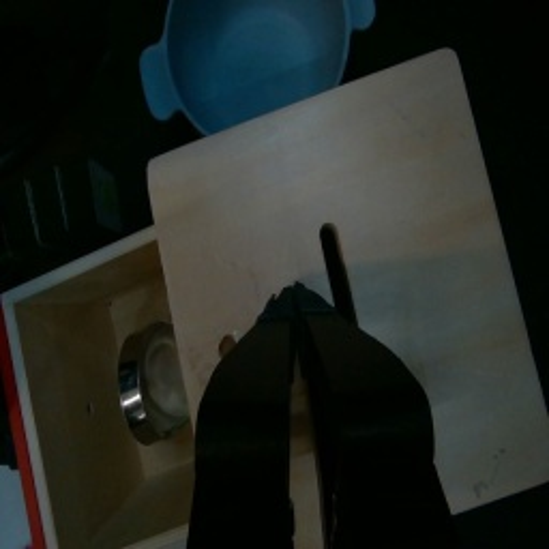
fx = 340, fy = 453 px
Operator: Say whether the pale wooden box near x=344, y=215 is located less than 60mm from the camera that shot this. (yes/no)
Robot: No.
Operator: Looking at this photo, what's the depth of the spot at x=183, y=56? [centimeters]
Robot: It's roughly 23.1cm from the lens.
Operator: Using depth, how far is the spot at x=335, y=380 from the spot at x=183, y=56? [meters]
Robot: Around 0.214m.
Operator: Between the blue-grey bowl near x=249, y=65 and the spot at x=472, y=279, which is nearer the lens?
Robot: Looks like the spot at x=472, y=279.
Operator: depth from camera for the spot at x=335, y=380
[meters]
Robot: The depth is 0.081m.
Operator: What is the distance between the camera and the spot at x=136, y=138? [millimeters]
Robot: I'd say 246mm.
